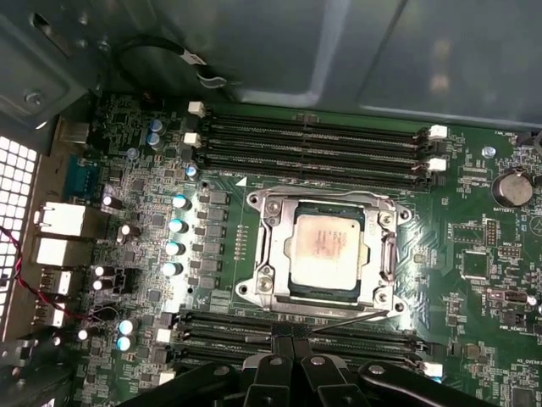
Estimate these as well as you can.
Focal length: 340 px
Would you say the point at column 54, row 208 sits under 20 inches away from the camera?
yes
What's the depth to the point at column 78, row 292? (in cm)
approx. 20.0 centimeters
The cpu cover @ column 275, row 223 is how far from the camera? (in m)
approx. 0.204 meters
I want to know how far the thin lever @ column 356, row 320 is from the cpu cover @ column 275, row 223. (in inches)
approx. 2.9 inches
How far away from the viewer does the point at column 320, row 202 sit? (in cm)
approx. 20.4 centimeters
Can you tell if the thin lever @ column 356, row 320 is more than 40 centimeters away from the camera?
no
